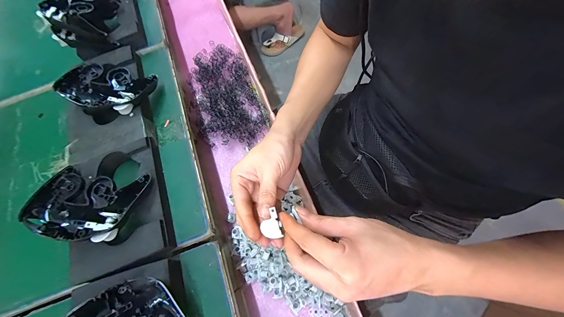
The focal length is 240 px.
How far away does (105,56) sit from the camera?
45.8 centimetres

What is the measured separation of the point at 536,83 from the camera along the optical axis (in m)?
0.164

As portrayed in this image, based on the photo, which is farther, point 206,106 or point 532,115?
point 206,106

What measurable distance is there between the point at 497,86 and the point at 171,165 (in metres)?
0.402

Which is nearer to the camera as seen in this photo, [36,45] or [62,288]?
[62,288]

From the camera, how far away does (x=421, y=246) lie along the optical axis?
23.1 cm

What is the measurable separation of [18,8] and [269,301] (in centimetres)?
95.7

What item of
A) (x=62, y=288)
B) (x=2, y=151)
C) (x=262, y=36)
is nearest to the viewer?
(x=62, y=288)

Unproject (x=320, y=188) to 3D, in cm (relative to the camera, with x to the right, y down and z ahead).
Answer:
(8.1, 6.3, 50.7)

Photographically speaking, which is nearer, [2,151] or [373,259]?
[373,259]

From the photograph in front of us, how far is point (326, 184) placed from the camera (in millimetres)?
507

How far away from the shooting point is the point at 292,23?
4.621 ft

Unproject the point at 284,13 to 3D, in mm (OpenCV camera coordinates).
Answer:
(13, -811, 1338)

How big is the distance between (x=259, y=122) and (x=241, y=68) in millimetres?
153

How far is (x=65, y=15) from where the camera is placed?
0.428 metres

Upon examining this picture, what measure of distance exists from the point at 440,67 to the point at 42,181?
0.602 m

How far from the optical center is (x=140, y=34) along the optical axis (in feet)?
1.625

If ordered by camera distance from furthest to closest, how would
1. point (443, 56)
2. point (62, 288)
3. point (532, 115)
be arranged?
point (62, 288), point (443, 56), point (532, 115)

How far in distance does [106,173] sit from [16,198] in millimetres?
170

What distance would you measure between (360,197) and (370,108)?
0.178 meters

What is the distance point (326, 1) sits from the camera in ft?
1.187

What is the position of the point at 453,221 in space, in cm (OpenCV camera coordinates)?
(30.8, 11.4, 43.2)

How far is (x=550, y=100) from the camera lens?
16.1cm
